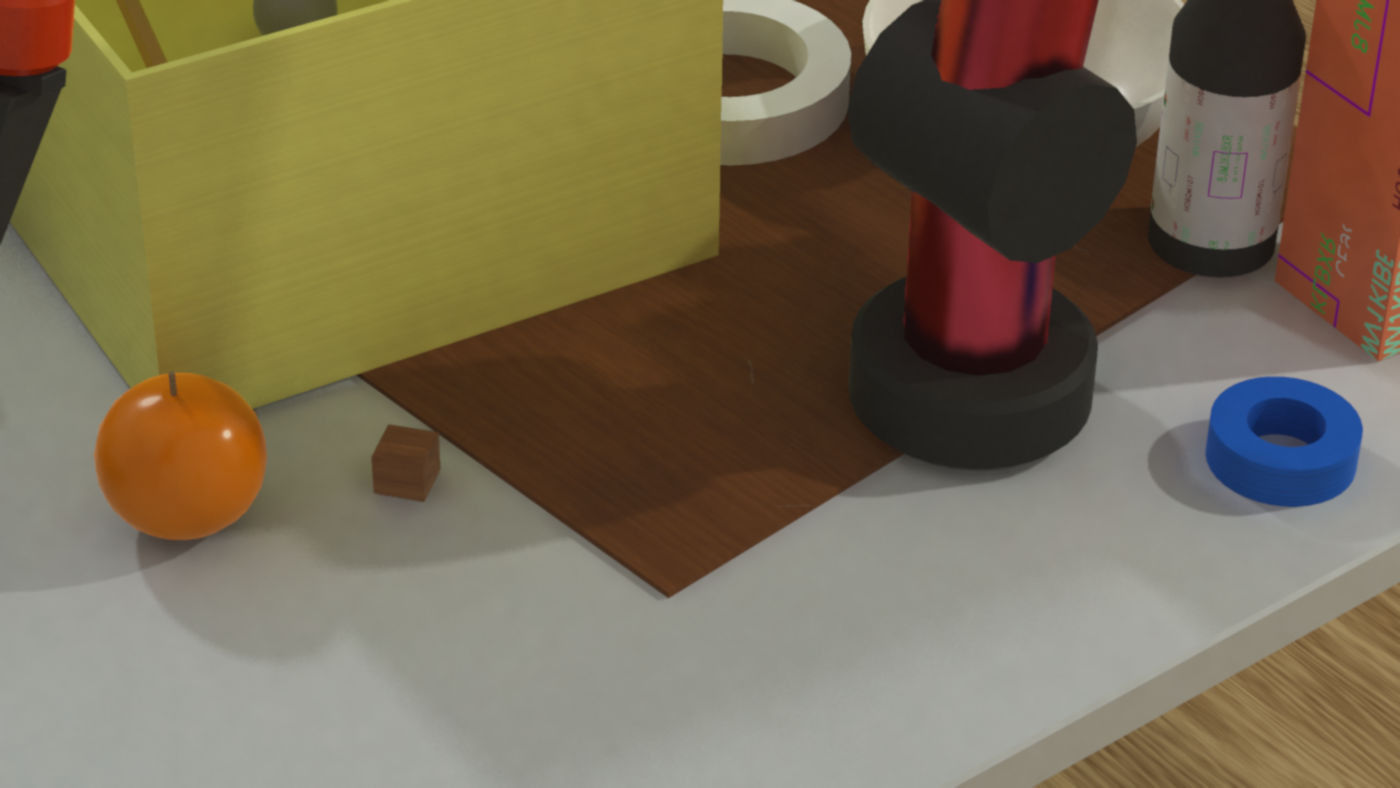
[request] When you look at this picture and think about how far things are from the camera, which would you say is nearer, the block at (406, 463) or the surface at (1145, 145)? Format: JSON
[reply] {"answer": "block at (406, 463)"}
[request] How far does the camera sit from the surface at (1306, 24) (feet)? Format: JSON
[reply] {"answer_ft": 9.1}
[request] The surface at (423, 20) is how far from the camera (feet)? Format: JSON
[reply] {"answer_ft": 4.1}
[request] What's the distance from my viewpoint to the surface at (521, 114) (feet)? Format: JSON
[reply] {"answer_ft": 4.3}
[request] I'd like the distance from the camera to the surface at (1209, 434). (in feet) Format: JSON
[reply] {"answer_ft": 4.3}
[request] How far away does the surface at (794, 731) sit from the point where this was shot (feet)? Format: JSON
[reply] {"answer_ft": 3.9}
